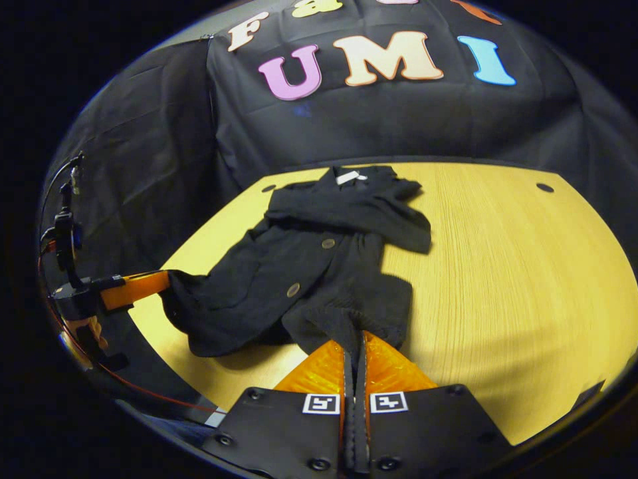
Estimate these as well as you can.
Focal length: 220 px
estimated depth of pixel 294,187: 571 millimetres
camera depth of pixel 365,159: 809 millimetres
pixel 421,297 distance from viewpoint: 221 millimetres
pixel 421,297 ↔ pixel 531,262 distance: 181 millimetres
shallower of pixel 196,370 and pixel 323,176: Pixel 196,370
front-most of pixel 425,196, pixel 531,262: Pixel 531,262
